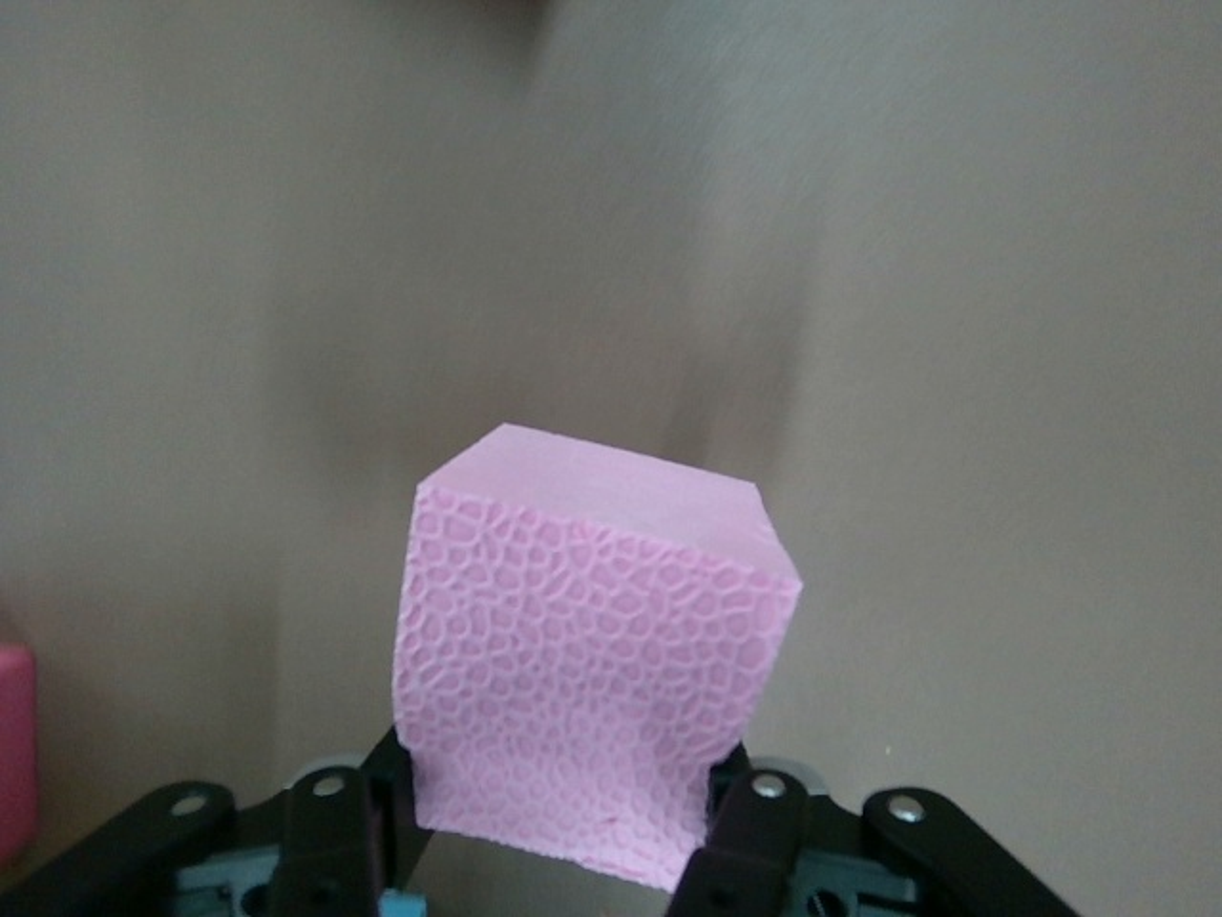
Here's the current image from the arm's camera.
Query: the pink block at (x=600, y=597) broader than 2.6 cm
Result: yes
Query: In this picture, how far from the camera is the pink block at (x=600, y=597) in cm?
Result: 11.5 cm
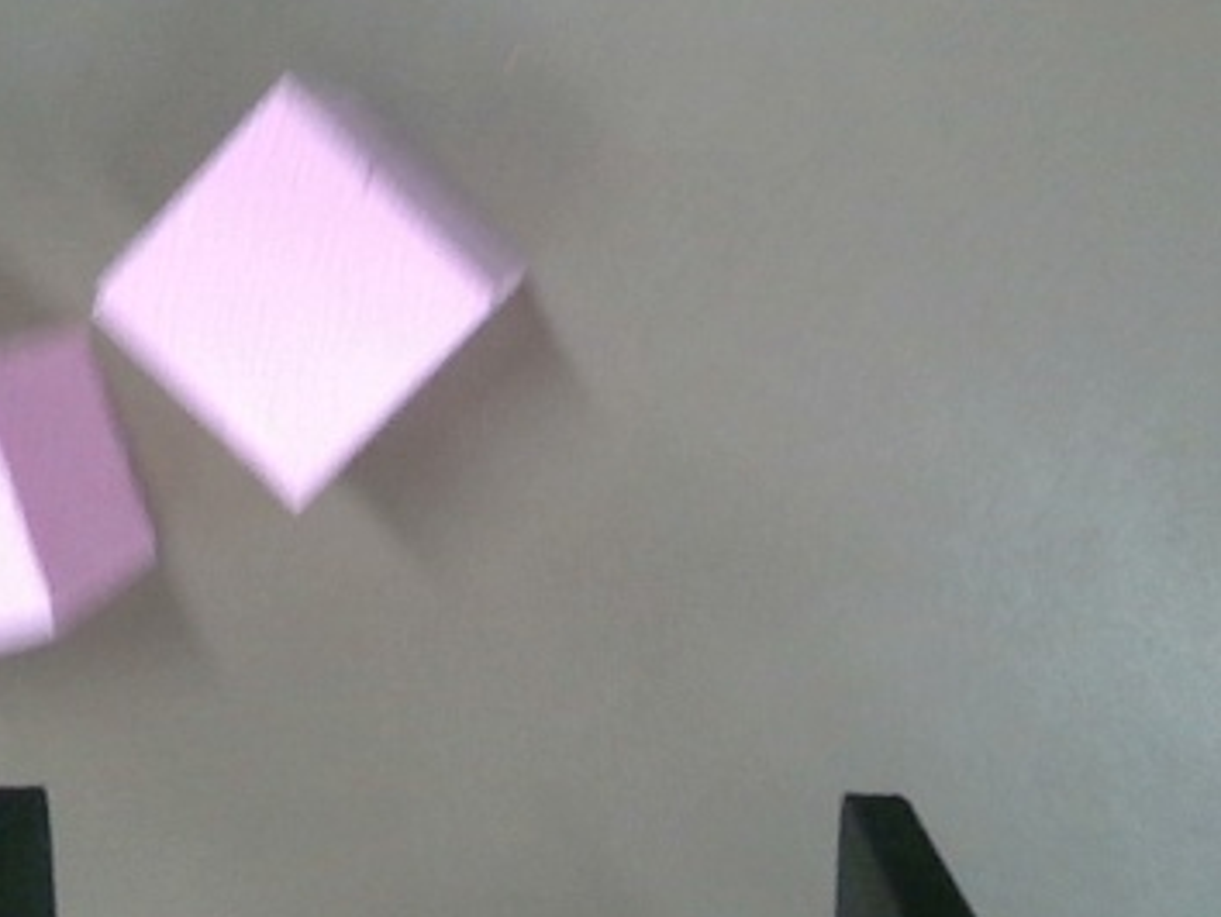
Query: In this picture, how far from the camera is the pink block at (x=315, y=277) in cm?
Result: 26.9 cm
